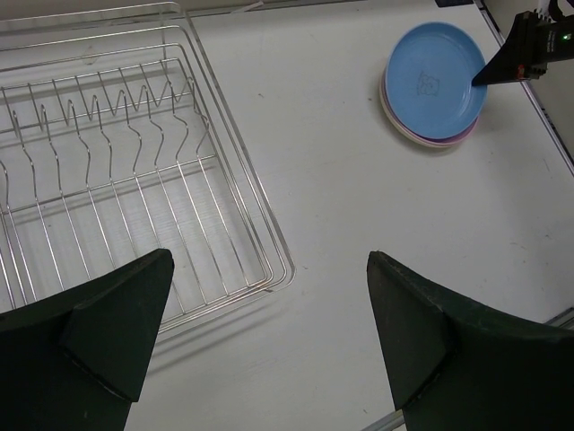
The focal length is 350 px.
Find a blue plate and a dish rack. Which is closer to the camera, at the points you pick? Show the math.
Blue plate: pixel (435, 62), depth ≈ 64.7 cm
Dish rack: pixel (126, 162), depth ≈ 49.9 cm
Comparison: 49.9 < 64.7
Answer: dish rack
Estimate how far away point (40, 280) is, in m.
0.433
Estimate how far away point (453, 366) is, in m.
0.074
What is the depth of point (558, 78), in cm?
78.1
